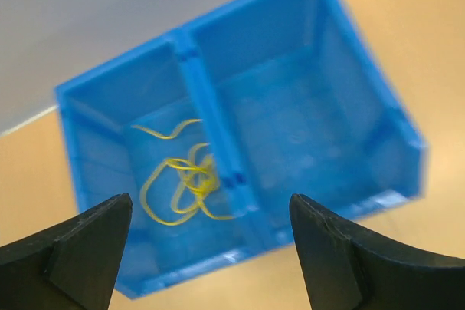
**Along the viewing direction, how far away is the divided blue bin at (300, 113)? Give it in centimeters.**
36.7 cm.

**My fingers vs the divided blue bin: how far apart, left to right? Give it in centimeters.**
10.3 cm right.

